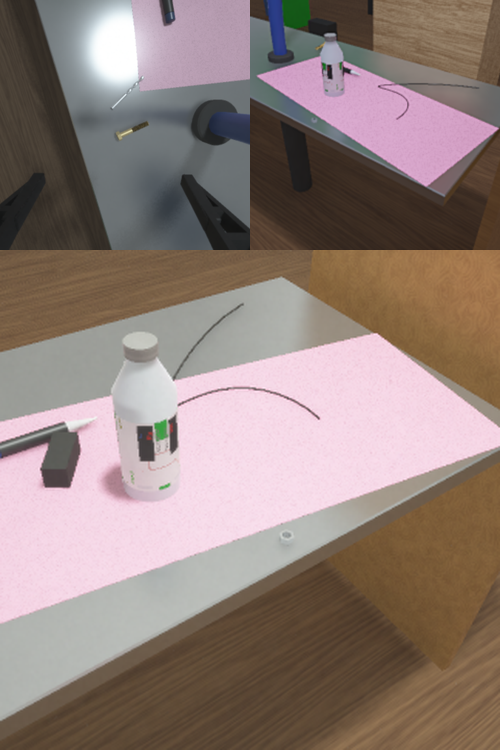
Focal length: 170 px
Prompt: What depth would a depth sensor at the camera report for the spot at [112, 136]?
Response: 326 mm.

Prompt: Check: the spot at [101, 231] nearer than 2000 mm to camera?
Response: Yes.

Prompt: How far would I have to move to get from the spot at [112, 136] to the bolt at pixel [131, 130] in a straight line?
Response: 37 mm.

